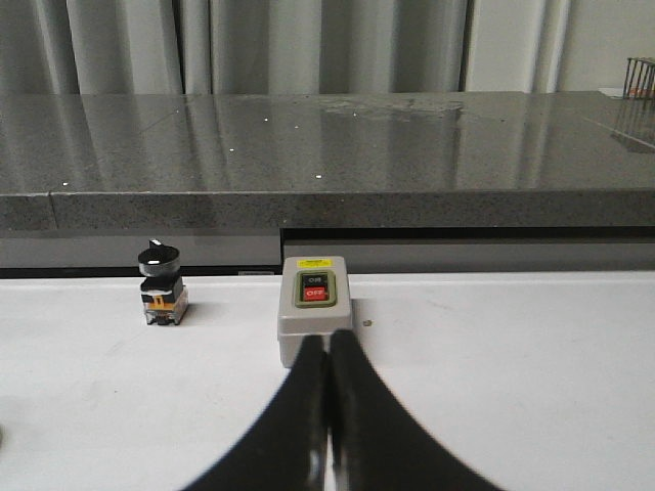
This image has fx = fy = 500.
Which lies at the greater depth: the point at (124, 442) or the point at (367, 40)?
The point at (367, 40), I'd say.
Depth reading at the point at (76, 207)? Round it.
The point at (76, 207) sits about 20 inches away.
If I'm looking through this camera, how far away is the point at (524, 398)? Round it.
Depth: 15 inches.
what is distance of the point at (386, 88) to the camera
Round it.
About 43 inches.
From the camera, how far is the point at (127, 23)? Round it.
40 inches from the camera.
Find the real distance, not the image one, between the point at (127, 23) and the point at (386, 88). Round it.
It comes to 21 inches.
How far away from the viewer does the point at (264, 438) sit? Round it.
Around 3 inches.
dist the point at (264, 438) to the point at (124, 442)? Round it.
Just about 12 inches.
